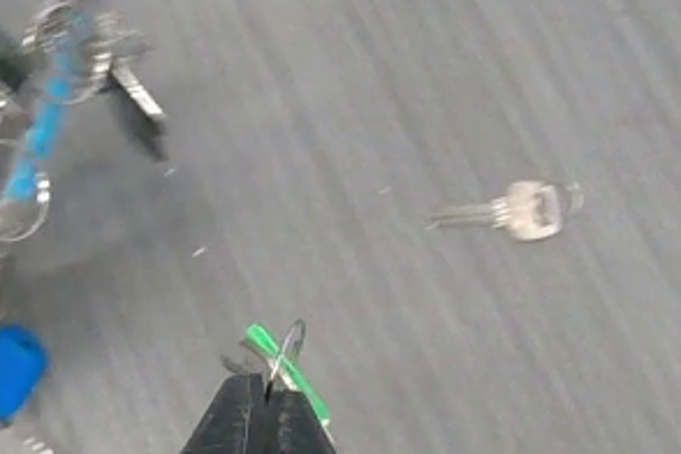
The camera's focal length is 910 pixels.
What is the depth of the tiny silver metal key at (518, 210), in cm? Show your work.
Actual size ≈ 5.6 cm
Edge pixels: (438, 210), (575, 210)
Size in pixels = 575 - 438 = 137 px
Distance = focal length × actual size / size in pixels = 910 × 5.6 / 137 = 37.2 cm
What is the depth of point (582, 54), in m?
0.380
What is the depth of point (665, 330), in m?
0.356
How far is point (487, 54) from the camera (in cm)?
37.6
